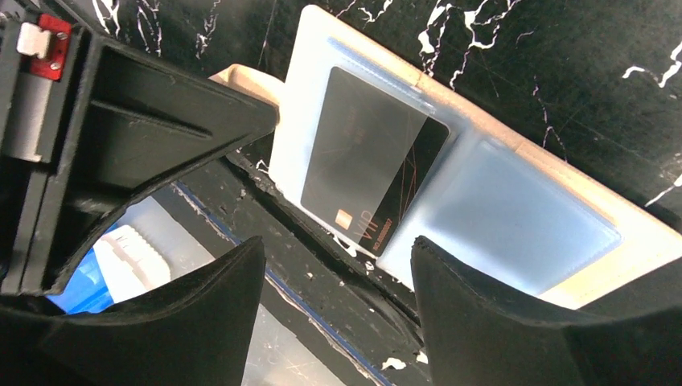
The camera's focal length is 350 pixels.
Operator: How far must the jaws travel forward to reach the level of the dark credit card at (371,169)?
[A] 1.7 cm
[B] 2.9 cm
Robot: B
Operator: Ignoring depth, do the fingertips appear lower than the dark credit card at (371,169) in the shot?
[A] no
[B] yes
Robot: B
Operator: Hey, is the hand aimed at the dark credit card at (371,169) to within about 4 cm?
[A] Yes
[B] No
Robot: A
